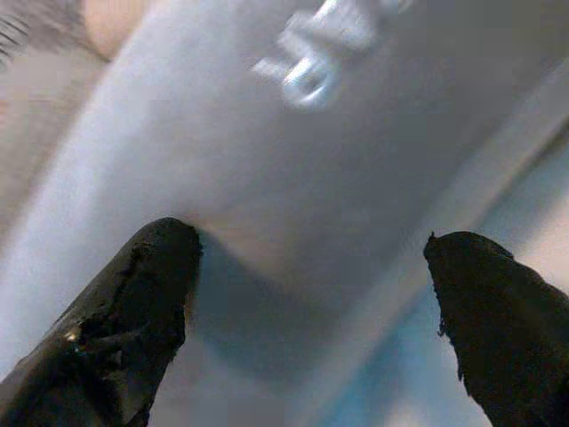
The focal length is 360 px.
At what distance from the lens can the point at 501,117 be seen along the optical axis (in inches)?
3.88

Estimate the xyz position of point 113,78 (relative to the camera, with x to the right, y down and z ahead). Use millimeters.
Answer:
(-52, -39, 107)

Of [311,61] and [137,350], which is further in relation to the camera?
[311,61]

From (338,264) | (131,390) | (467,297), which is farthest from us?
(338,264)

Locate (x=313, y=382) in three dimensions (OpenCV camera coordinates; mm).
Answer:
(9, 52, 109)

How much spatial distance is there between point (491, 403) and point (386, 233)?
0.152 feet

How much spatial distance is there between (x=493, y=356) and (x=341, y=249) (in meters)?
0.043

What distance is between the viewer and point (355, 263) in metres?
0.103

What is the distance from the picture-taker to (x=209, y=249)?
102 millimetres

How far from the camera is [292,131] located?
96 millimetres

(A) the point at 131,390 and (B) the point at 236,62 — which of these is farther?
(B) the point at 236,62

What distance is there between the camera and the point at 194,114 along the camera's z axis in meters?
0.100

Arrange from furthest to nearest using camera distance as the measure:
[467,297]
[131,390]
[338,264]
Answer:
[338,264], [467,297], [131,390]

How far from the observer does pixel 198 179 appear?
101mm

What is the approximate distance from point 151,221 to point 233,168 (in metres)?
0.026

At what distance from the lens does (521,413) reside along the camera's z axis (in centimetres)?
6.3

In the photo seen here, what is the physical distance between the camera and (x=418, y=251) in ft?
0.350

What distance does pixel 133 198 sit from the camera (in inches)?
4.13

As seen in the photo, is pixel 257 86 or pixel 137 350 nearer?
pixel 137 350

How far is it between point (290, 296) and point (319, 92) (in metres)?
0.056

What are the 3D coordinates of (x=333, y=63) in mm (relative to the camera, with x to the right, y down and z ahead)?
(12, -37, 90)

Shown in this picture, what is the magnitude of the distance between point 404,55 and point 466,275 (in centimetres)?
5.5

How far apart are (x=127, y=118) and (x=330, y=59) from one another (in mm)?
60
